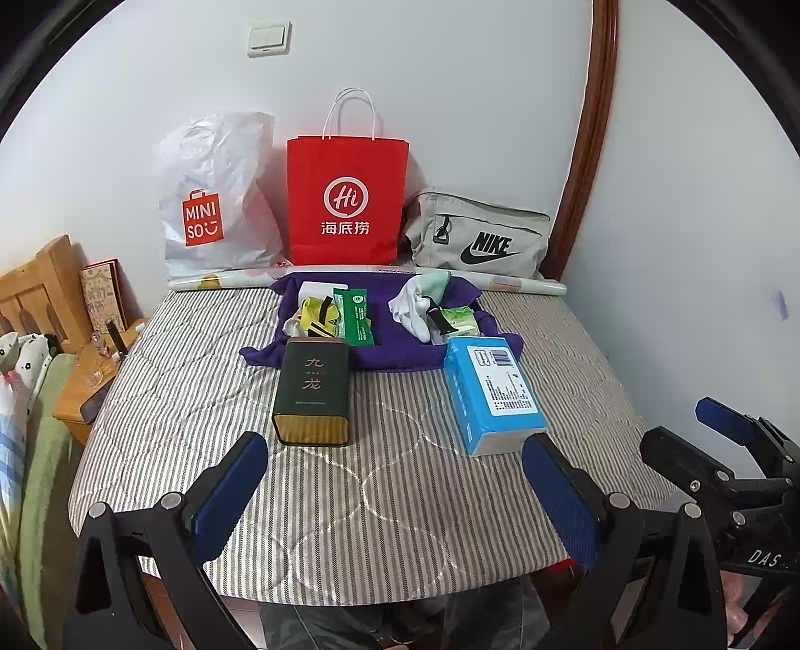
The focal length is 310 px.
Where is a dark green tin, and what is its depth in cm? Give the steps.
Pixel: (313, 390)
Opposite edges: (275, 392), (349, 392)
Size in pixels = 349 − 275 = 74 px
Actual size ≈ 7.9 cm
Depth = focal length × actual size / size in pixels = 310 × 7.9 / 74 = 33.1 cm
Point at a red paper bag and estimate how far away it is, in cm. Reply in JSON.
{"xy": [345, 199], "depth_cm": 53.7}
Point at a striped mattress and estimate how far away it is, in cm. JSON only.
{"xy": [379, 500], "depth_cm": 29.5}
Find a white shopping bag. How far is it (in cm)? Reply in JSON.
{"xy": [215, 199], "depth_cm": 42.9}
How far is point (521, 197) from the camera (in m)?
0.707
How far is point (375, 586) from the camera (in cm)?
22.5
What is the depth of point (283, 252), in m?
0.612
